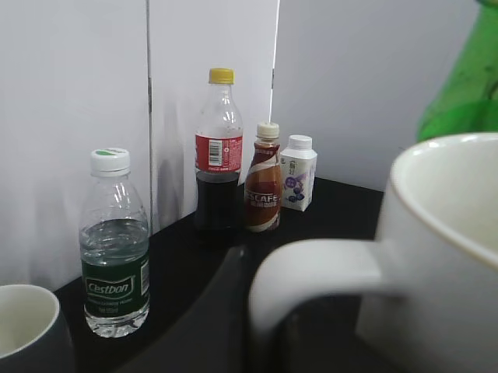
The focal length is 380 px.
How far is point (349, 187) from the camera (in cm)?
80.1
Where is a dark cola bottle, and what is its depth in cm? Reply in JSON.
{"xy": [219, 155], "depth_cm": 48.6}
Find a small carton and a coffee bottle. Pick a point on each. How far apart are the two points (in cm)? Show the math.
Small carton: pixel (297, 173), depth: about 66.0 cm
Coffee bottle: pixel (264, 183), depth: about 56.2 cm
Gap across the image: about 6.3 cm
Depth gap = 66.0 - 56.2 = 9.8 cm
Total distance = sqrt(gap across the image^2 + depth gap^2) = sqrt(6.3^2 + 9.8^2) = 11.7 cm
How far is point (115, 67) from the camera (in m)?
0.443
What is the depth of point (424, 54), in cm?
72.2
